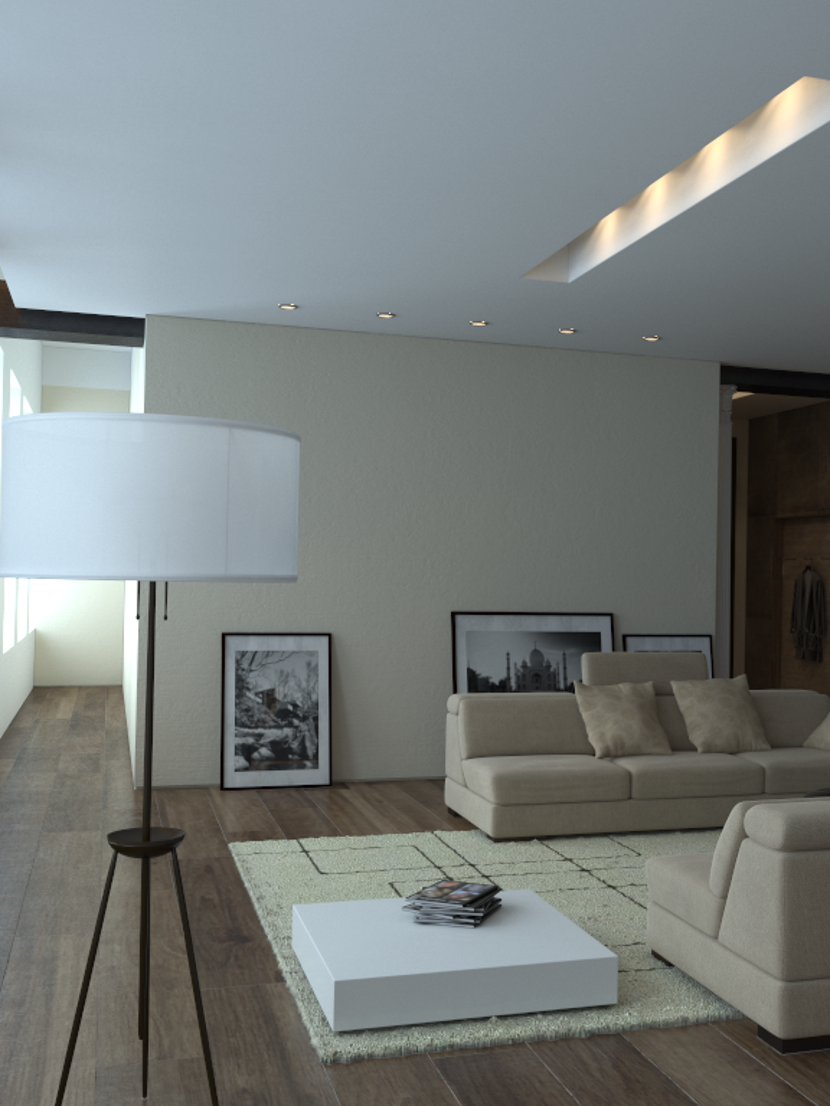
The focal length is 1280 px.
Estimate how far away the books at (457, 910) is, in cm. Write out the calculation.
Endpoints: (414, 912), (501, 904)
Physical size ≈ 30.7 cm
Size in the image = √((501 − 414)² + (912 − 904)²) = 87 px
Depth = focal length × physical size / size in the image = 1280 × 30.7 / 87 = 451.7 cm
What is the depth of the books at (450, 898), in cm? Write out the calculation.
Endpoints: (418, 899), (492, 896)
Physical size ≈ 26.2 cm
Size in the image = √((492 − 418)² + (899 − 896)²) = 74 px
Depth = focal length × physical size / size in the image = 1280 × 26.2 / 74 = 453.2 cm
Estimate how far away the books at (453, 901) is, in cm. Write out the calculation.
Endpoints: (405, 901), (501, 901)
Physical size ≈ 33.9 cm
Size in the image = 501 − 405 = 96 px
Depth = focal length × physical size / size in the image = 1280 × 33.9 / 96 = 452.0 cm
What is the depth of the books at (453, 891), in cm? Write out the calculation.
Endpoints: (410, 895), (493, 897)
Physical size ≈ 29.4 cm
Size in the image = √((493 − 410)² + (897 − 895)²) = 83 px
Depth = focal length × physical size / size in the image = 1280 × 29.4 / 83 = 453.4 cm
